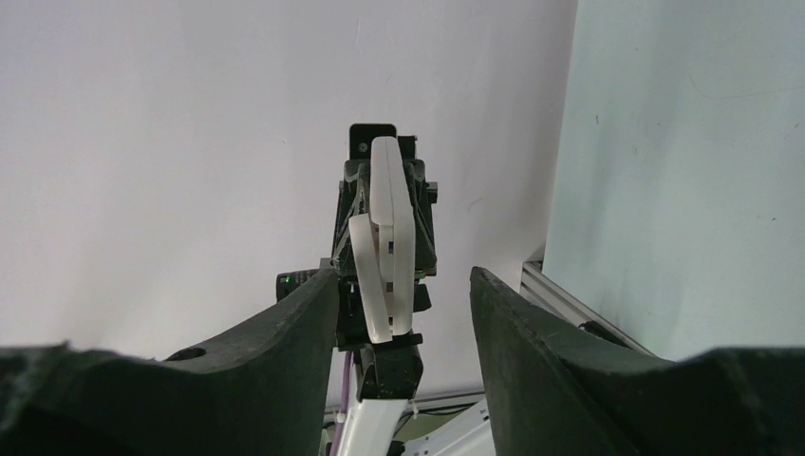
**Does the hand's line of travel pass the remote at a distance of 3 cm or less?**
yes

